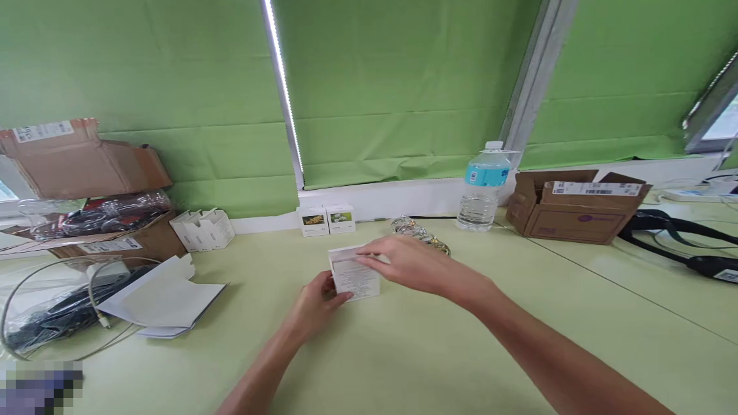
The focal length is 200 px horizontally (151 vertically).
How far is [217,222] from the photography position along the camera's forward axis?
1.705ft

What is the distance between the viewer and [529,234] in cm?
61.2

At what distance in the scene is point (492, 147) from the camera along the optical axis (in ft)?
1.685

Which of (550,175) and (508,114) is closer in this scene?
(550,175)

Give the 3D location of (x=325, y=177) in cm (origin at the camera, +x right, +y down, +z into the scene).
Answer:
(-14.8, -13.3, 67.1)

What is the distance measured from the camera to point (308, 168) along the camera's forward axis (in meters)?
0.650

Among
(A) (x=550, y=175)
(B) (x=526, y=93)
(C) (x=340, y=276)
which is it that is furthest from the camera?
(B) (x=526, y=93)

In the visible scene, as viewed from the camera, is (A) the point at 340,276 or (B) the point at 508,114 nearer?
(A) the point at 340,276

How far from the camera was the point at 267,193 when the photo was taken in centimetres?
56.3

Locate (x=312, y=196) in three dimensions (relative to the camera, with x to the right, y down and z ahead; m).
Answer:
(-0.174, -0.047, 0.613)

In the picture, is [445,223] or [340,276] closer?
[340,276]

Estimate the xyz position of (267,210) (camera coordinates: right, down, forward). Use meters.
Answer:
(-0.306, 0.014, 0.581)

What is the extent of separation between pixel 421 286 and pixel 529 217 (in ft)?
1.622

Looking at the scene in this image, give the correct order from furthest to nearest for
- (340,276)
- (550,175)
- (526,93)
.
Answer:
1. (526,93)
2. (550,175)
3. (340,276)

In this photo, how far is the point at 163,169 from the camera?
48.5cm

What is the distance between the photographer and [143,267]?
0.419 meters

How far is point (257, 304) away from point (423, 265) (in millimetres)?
348

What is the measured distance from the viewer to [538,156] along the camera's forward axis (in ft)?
2.587

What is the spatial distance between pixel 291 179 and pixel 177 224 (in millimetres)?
347

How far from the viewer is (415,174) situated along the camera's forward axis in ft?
2.473

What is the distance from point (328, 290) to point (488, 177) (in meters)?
0.493

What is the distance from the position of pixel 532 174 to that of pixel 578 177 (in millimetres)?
139

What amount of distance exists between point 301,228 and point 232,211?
21.8cm
